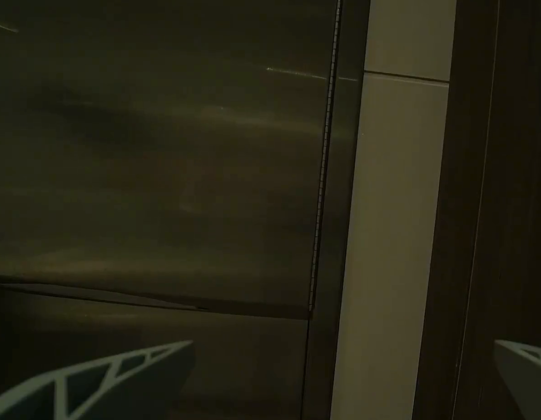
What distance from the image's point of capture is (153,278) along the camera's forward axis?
0.419m

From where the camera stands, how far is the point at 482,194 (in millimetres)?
353

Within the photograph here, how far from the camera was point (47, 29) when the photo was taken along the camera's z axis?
0.426 m

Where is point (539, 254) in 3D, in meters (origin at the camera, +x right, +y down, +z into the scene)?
(0.231, 0.037, 0.348)

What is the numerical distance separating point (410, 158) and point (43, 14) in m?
0.375

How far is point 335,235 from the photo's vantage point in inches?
15.12

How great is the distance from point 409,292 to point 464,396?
109mm

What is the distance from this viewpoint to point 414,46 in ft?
1.287

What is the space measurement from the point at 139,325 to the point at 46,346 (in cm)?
10.1

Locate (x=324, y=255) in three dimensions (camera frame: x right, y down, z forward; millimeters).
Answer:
(45, 39, 387)

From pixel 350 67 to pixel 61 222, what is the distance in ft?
0.993

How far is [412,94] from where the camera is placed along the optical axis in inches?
15.53

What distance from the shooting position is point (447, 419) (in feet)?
1.256

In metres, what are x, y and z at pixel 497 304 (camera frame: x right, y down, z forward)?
(0.196, 0.082, 0.357)

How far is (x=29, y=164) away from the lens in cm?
43.7

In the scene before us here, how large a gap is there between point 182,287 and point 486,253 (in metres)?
0.274

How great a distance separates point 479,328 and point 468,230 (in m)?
0.089

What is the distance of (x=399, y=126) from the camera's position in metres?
0.397
